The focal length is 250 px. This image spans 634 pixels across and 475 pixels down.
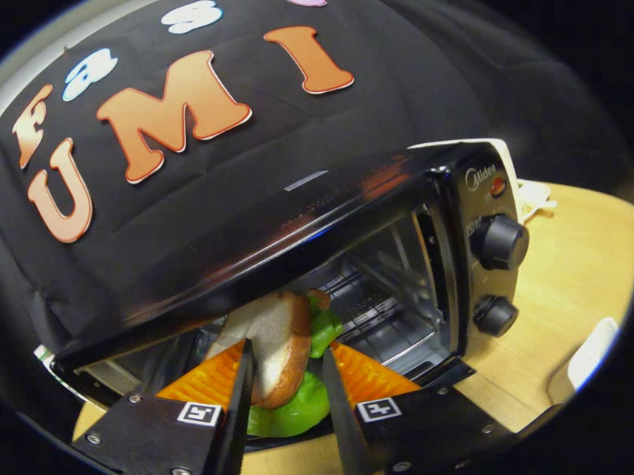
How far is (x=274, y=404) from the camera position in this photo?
10.2cm

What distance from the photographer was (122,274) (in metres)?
0.487

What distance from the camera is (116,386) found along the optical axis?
0.088 m

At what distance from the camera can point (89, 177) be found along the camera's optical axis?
1.305 ft

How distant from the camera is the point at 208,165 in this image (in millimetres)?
478

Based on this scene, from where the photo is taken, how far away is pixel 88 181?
40.0 centimetres

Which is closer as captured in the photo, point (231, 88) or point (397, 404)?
point (397, 404)

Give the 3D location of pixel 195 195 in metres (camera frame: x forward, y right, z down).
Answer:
(0.488, -0.265, -0.110)

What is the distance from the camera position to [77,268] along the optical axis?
0.443 metres

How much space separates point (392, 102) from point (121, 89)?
2.334ft

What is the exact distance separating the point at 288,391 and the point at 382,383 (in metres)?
0.052

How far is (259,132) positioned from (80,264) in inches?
25.28

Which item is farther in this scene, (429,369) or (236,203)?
(236,203)

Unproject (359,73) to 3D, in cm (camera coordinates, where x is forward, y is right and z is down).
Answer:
(49.6, 12.8, -48.6)

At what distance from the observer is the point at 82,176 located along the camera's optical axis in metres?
0.390

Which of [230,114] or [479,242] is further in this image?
[230,114]

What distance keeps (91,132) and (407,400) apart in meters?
0.769
